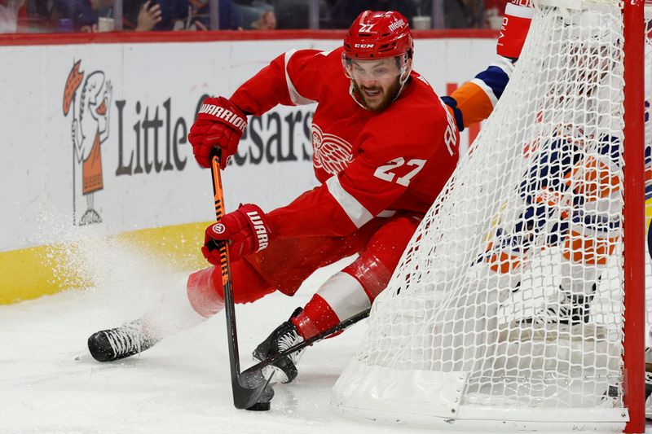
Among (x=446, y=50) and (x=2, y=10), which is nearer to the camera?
(x=2, y=10)

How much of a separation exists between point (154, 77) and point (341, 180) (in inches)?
154

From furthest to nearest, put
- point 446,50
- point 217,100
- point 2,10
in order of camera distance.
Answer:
point 446,50
point 2,10
point 217,100

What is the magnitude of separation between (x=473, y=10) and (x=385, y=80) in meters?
6.66

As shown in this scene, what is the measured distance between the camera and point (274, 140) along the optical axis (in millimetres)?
10742

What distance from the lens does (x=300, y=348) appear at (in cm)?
592

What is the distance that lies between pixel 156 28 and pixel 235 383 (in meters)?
4.43

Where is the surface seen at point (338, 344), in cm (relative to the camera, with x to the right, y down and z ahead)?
(4, 39, 724)

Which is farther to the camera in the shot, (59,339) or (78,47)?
(78,47)

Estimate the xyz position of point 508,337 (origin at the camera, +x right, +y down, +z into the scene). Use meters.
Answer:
(0.43, 0.28, 5.59)

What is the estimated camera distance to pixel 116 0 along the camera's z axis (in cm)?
953

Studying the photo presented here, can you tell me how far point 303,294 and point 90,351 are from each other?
7.83 feet

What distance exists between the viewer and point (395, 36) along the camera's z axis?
230 inches

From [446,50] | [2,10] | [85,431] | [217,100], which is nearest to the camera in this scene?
[85,431]

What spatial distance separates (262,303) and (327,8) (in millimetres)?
3057

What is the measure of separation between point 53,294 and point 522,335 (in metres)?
3.22

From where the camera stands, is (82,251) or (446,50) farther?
(446,50)

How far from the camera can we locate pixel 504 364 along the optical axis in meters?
5.57

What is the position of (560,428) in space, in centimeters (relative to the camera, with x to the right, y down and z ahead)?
(51, 46, 519)

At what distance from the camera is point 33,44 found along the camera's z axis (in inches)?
335

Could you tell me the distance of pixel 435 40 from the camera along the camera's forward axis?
39.0 feet

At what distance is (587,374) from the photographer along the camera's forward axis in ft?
18.3

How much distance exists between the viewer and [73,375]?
6.39 metres
